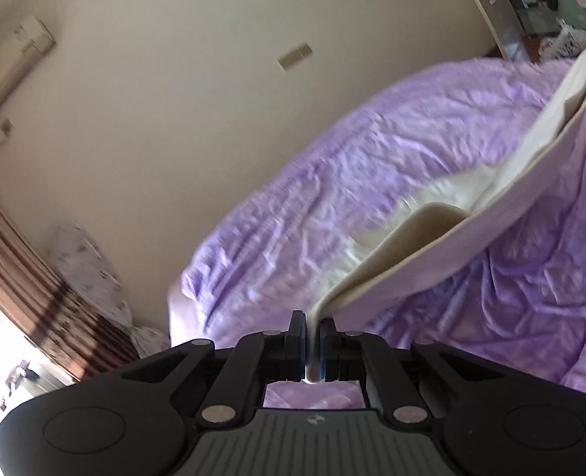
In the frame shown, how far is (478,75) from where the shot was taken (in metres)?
0.912

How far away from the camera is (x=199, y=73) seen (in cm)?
183.5

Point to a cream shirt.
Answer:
[466, 251]

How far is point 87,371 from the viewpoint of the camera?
50.47 inches

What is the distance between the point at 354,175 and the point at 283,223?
0.857 ft

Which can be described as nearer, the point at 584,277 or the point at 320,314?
the point at 320,314

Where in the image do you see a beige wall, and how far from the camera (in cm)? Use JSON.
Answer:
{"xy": [182, 102], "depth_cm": 185.6}

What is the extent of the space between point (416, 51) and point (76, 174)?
262.3 centimetres

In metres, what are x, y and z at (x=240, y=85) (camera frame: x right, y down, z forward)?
(-0.348, -0.982, 1.937)

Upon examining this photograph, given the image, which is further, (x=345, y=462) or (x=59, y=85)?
(x=59, y=85)

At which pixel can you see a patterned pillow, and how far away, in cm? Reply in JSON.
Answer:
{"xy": [91, 273], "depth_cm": 174.3}

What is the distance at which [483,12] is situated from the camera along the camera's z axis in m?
2.010

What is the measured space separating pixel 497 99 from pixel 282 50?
1.617 meters

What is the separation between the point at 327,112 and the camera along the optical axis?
213.6 cm

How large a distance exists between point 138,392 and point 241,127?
82.92 inches

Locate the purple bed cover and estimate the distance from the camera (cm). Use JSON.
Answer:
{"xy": [401, 146], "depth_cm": 92.2}

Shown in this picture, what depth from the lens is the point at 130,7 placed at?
5.063 ft

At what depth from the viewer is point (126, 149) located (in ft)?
5.957

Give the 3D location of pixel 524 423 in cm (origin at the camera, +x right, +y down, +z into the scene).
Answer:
(4.7, 3.8, 4.6)

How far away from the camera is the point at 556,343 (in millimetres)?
285

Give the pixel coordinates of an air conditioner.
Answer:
(8, 77)

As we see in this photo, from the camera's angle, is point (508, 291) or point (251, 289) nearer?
point (508, 291)
